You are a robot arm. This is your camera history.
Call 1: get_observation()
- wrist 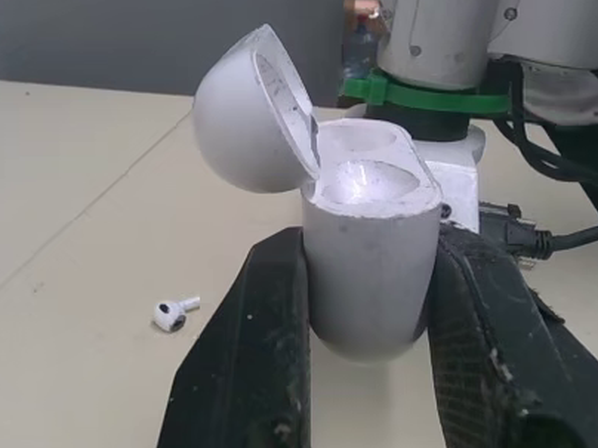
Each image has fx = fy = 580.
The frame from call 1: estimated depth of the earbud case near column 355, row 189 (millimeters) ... 84
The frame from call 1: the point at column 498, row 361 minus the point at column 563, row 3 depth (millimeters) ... -152
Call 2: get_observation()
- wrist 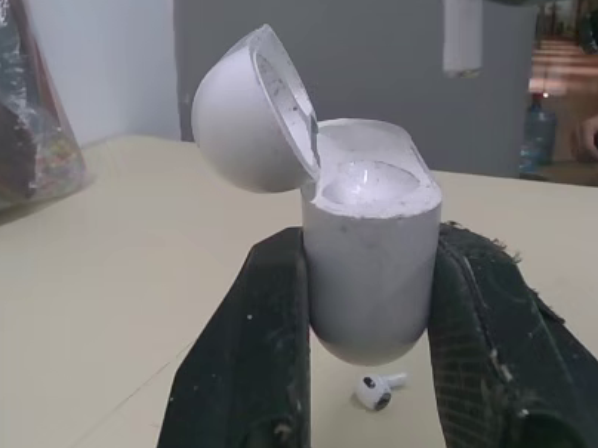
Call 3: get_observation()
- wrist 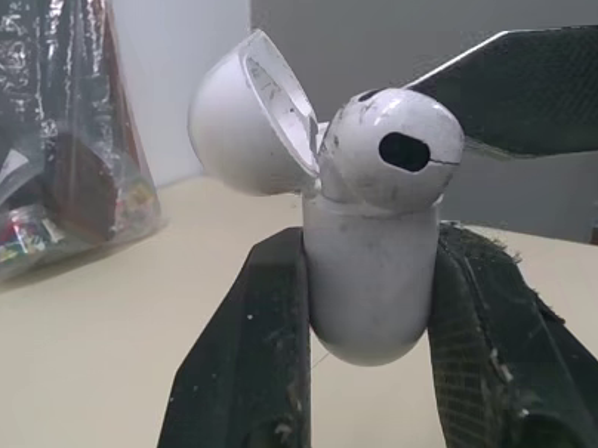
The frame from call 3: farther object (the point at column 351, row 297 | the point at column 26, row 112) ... point at column 26, row 112
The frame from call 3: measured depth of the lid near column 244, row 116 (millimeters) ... 76
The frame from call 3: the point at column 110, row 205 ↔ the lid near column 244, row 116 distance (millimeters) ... 545
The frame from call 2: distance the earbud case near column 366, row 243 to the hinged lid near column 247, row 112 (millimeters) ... 23
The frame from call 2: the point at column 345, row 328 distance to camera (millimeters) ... 84
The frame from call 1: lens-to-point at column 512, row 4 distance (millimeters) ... 219
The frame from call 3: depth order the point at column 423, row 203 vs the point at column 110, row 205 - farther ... point at column 110, row 205
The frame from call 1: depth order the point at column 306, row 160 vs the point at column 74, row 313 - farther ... point at column 74, row 313
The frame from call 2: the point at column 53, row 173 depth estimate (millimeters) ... 573
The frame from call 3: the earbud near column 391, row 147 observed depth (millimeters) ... 70
